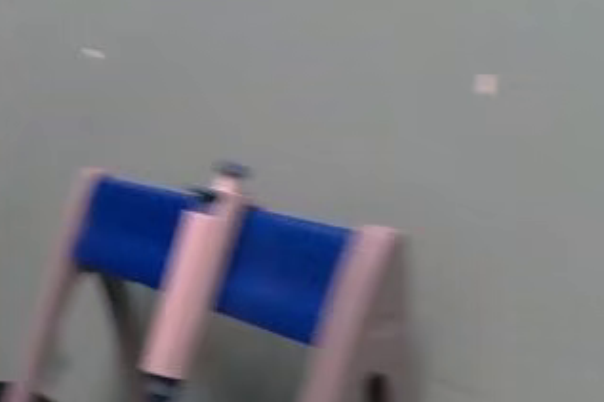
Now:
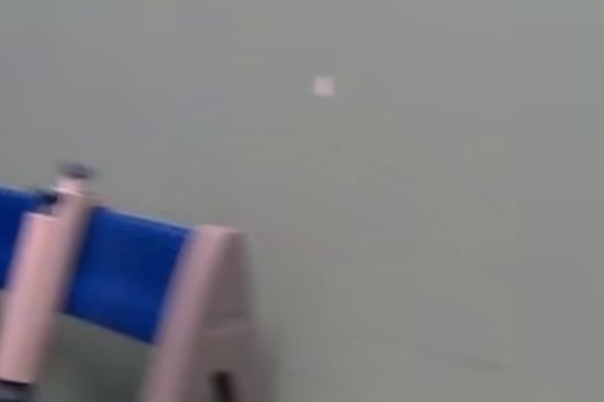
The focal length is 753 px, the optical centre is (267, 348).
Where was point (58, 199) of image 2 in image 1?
[215, 197]
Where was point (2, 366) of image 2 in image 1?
[155, 362]
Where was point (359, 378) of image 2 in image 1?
[514, 384]
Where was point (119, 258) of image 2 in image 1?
[274, 257]
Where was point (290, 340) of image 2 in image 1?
[440, 343]
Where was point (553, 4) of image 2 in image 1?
out of view
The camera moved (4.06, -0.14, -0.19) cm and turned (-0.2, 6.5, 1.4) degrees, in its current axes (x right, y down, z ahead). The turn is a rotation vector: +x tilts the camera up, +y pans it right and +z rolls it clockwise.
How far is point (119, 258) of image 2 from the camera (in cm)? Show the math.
Match in image 1: (274, 257)
Lens distortion: small
Without the rotation = (274, 257) rotated by (0.2, -6.5, -1.4) degrees = (186, 255)
Parallax in x = 186 - 119 = 67 px
Pixels from centre = 186 - 267 = -81 px
Depth = (focal length · move right - pixels from centre · move ahead) / parallax = (753 · 4.06 - (-81) · (-0.19)) / 67 = (3057.18 - 15.39) / 67 = 3041.79 / 67 = 45.4 cm
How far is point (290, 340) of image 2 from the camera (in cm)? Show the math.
Match in image 1: (440, 343)
Lens distortion: small
Without the rotation = (440, 343) rotated by (0.2, -6.5, -1.4) degrees = (352, 337)
Parallax in x = 352 - 290 = 62 px
Pixels from centre = 352 - 267 = 85 px
Depth = (focal length · move right - pixels from centre · move ahead) / parallax = (753 · 4.06 - 85 · (-0.19)) / 62 = (3057.18 - (-16.15)) / 62 = 3073.33 / 62 = 49.6 cm
